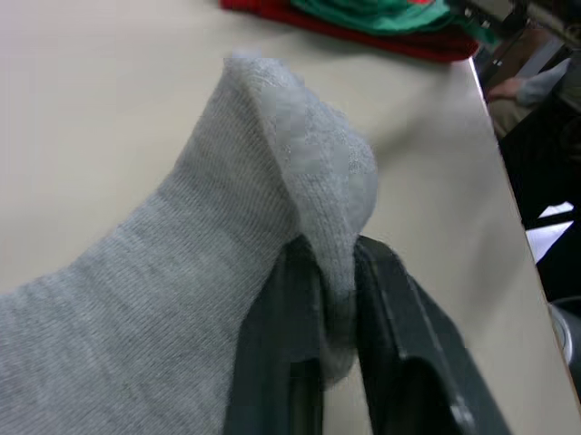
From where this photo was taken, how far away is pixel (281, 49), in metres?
0.251 metres
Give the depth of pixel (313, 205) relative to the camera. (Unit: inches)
2.9 inches
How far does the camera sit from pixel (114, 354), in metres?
0.083 metres
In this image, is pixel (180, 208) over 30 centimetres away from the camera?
No
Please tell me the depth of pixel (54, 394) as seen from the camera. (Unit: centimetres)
7.7 centimetres
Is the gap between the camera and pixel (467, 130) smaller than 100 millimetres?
No
